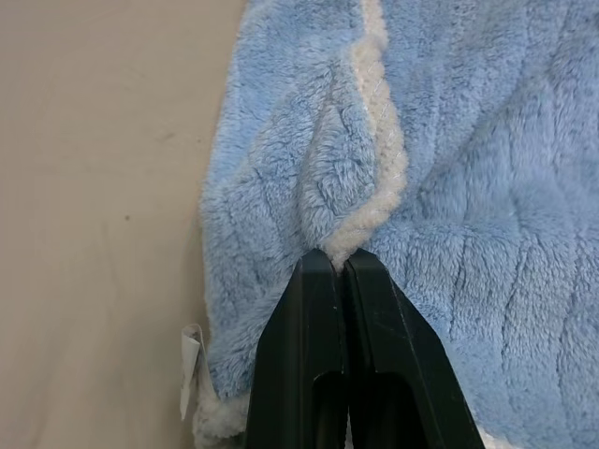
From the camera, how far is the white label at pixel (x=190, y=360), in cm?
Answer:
10.1 cm.
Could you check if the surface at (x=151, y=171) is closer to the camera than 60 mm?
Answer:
Nope.
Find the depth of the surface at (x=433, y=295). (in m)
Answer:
0.093 m.
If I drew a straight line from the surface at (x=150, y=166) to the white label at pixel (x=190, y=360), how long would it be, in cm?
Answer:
8.2 cm.
